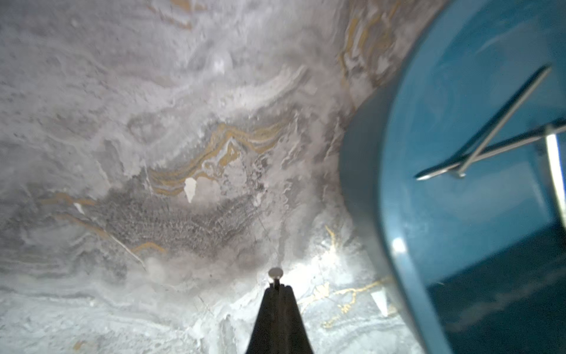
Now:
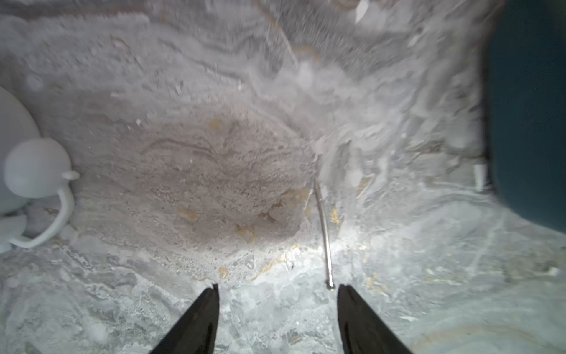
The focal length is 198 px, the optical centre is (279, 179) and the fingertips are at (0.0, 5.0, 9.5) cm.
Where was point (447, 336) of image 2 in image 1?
out of view
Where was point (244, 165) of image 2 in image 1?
out of view
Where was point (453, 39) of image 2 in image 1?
[300, 184]
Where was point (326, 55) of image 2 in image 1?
[170, 243]
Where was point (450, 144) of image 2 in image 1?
[336, 283]
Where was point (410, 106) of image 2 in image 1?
[279, 261]
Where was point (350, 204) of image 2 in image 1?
out of view
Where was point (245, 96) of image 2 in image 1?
[100, 309]
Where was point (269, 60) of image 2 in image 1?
[111, 268]
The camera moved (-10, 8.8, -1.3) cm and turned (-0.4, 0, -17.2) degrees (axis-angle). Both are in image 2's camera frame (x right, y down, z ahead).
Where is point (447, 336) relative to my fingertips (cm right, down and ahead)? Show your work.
Same point in image 1: out of view, so can't triangulate
Depth by eye ≈ 15.4 cm
Right of the camera ≈ 13.1 cm
Down from the camera ≈ 11.5 cm
From the fingertips = (right, down, depth) - fingertips = (13.1, 11.5, 15.4) - (0.0, 5.0, 9.5) = (13.1, 6.5, 5.9) cm
Would the fingertips close on that exact spot? no
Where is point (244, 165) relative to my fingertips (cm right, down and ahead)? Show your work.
Same point in image 1: out of view, so can't triangulate
Depth by eye ≈ 13.7 cm
Right of the camera = (x - centre x) · depth / focal length = (244 - 279) · 13.7 / 198 = -2.4 cm
Down from the camera = (y - centre y) · depth / focal length = (165 - 179) · 13.7 / 198 = -1.0 cm
From the fingertips = (right, down, depth) - fingertips = (-2.4, -1.0, 13.7) - (0.0, 5.0, 9.5) = (-2.4, -6.0, 4.2) cm
Would the fingertips close on that exact spot? no
